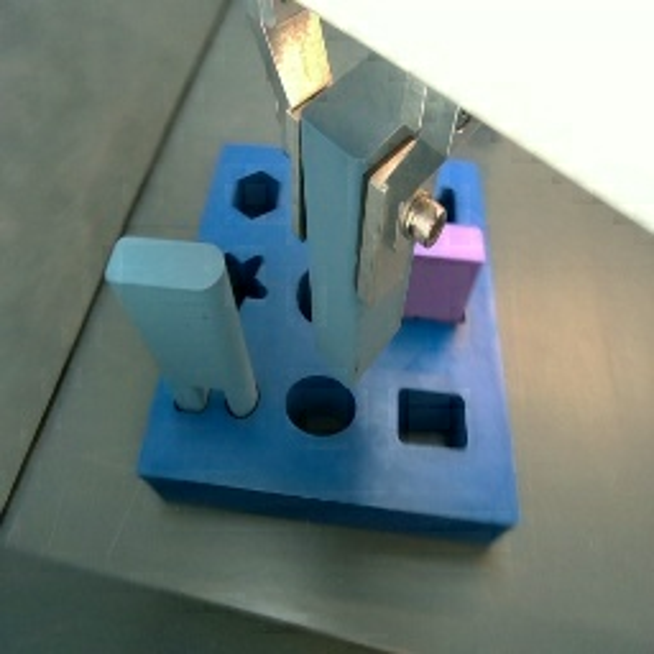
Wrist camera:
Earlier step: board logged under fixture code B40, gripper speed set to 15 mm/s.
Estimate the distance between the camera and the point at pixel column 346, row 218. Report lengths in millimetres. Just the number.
130
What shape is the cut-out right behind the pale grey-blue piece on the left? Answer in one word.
Star
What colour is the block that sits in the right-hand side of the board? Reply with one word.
Purple
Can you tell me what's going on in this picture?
A robot gripper hovers over a blue shape-sorting board that has variously shaped holes and a couple of pieces already inserted, on a smooth greyish surface.
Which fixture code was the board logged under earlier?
The board was logged under fixture code B40.
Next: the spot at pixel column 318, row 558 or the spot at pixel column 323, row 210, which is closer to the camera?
spot at pixel column 323, row 210
